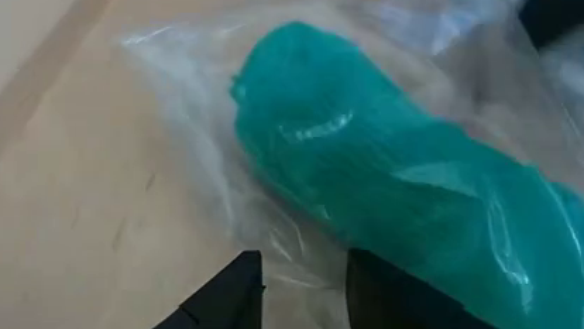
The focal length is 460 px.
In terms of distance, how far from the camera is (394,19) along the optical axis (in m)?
0.172

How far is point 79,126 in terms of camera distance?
12.8 centimetres

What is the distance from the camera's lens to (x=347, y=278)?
0.100 meters

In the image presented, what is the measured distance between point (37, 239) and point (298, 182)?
70mm

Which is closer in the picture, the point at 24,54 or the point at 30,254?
the point at 30,254

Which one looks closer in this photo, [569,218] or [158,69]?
[569,218]

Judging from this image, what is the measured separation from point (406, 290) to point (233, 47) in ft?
0.338

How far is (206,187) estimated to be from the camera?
127 millimetres

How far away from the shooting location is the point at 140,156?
12.9 centimetres

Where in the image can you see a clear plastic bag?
(216, 89)

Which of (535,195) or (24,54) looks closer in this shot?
(535,195)

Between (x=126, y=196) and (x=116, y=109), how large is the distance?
0.029 m

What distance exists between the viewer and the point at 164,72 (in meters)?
0.143

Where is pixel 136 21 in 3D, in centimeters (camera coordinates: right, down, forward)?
(-5.2, -4.7, 14.9)

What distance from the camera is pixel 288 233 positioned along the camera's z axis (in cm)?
12.4

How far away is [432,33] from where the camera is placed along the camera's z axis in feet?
0.557

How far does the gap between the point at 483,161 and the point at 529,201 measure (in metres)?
0.014

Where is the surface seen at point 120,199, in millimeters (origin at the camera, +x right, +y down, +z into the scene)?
(-47, 10, 122)
